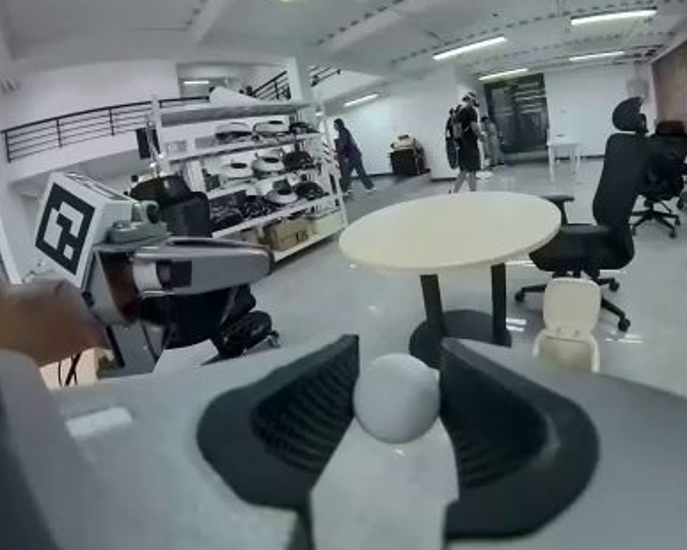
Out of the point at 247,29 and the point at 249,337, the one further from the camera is the point at 247,29.
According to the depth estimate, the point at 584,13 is 1.60 m from the camera.
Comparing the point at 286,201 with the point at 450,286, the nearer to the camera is the point at 450,286.
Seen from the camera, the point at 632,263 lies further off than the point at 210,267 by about 1.04 m.
